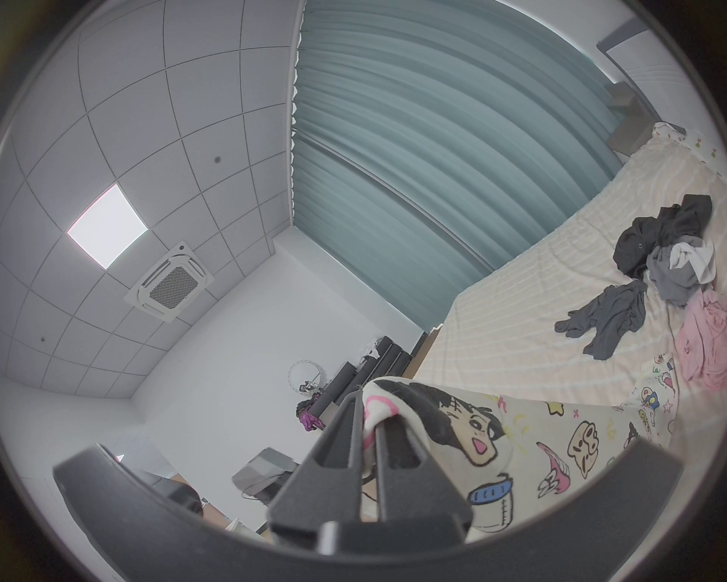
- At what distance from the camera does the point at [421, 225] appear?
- ~1.77 m.
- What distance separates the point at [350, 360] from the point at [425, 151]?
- ~2.76 m.
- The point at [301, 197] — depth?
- ~2.59 m.
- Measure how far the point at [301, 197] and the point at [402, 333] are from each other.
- ~2.52 m.
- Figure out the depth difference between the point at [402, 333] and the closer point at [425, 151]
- ~1.69 m.
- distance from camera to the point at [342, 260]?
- ~3.07 m.
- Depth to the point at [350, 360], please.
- ~2.90 m.
